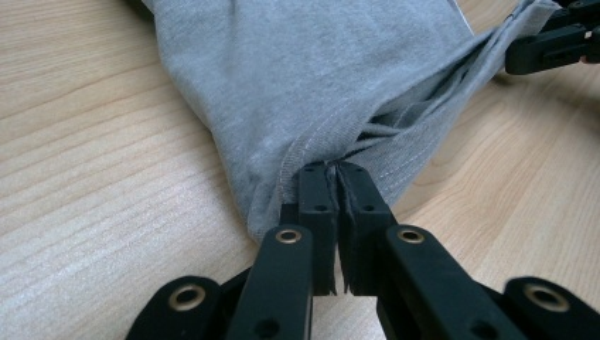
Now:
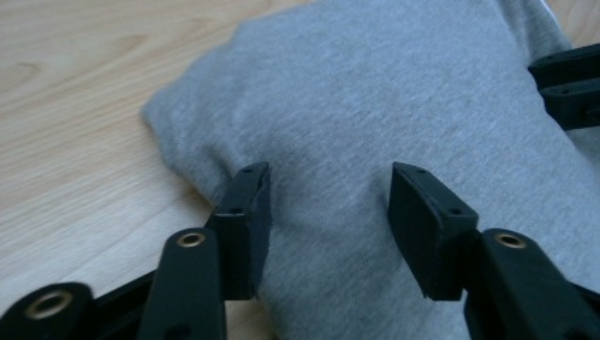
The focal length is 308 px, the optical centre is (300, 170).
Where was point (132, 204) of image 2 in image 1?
[71, 75]
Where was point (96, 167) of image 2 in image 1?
[35, 47]
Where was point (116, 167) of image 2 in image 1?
[55, 49]
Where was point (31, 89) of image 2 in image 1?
out of view
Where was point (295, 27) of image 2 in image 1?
out of view
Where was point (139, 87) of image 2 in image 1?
out of view
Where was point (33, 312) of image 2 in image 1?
on the gripper
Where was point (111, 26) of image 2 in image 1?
out of view
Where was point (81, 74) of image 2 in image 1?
out of view
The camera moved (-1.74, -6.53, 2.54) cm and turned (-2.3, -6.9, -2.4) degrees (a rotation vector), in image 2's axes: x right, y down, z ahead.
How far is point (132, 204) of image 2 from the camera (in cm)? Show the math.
Match in image 1: (71, 75)
Lens distortion: small
Corrected for the turn = (71, 75) rotated by (2.3, 6.9, 2.4) degrees = (126, 61)
Disparity in y = 61 − 204 = -143 px
Pixels from centre = 61 − 170 = -109 px
Depth = (focal length × move down − pixels from centre × move ahead) / disparity = (308 × (-6.53) − (-109) × 2.54) / (-143) = (-2011.24 − (-276.86)) / (-143) = -1734.38 / (-143) = 12.1 cm
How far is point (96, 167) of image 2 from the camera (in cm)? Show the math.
Match in image 1: (35, 47)
Lens distortion: small
Corrected for the turn = (35, 47) rotated by (2.3, 6.9, 2.4) degrees = (95, 34)
Disparity in y = 34 − 167 = -133 px
Pixels from centre = 34 − 170 = -136 px
Depth = (focal length × move down − pixels from centre × move ahead) / disparity = (308 × (-6.53) − (-136) × 2.54) / (-133) = (-2011.24 − (-345.44)) / (-133) = -1665.8 / (-133) = 12.5 cm
